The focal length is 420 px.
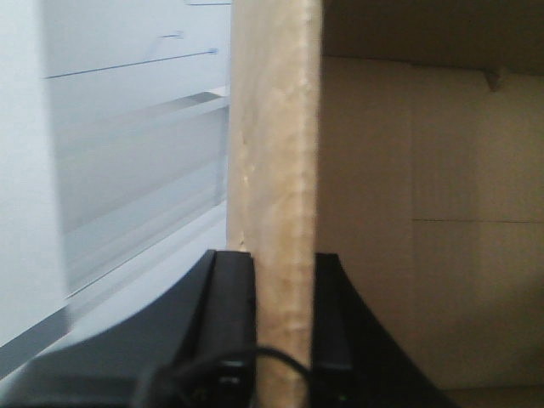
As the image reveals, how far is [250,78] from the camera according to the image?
0.144m

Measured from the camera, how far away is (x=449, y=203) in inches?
13.78

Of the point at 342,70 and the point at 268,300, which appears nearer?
the point at 268,300

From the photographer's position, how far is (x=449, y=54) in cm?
33.7

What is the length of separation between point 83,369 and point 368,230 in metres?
0.299

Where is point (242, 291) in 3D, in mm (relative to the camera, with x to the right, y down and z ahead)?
(-4, 24, 93)

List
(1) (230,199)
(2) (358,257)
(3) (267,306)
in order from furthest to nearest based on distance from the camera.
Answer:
(2) (358,257), (1) (230,199), (3) (267,306)

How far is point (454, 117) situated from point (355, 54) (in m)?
0.100

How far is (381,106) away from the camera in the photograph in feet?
1.145

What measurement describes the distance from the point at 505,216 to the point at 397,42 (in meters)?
0.174

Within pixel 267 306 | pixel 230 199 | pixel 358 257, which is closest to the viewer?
pixel 267 306

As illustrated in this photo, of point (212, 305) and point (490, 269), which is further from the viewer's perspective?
point (490, 269)

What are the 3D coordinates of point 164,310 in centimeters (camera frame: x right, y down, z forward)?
(-1.9, 2.4, 8.1)

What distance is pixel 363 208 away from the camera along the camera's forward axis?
33.7cm

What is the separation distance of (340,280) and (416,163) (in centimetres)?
27.5

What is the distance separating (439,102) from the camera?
35.6 cm

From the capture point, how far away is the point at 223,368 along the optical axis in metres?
0.073

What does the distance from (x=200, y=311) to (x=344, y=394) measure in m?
0.031

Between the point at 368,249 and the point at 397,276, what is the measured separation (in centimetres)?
3.2

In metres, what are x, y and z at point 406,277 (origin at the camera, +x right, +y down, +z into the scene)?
(0.116, 0.075, 0.337)

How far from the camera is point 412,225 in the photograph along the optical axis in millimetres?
343

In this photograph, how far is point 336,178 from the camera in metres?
0.336

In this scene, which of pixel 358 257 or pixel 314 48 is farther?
pixel 358 257
